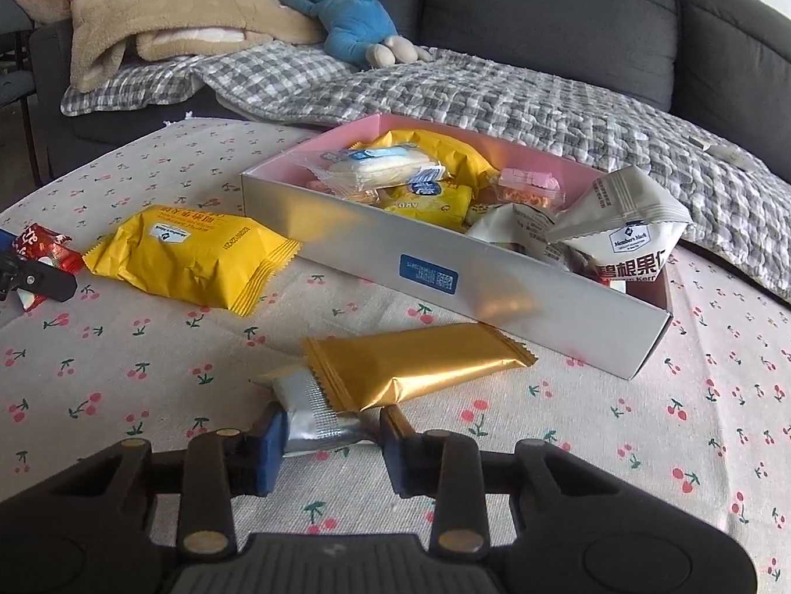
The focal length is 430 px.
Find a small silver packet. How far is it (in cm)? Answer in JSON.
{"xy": [312, 419], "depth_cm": 13.5}
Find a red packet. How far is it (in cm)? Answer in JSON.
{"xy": [45, 248], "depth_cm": 22.7}
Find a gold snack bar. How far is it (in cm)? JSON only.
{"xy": [411, 370], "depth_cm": 16.3}
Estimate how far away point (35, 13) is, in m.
0.634
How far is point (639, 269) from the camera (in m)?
0.166
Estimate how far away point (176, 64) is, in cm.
59.6
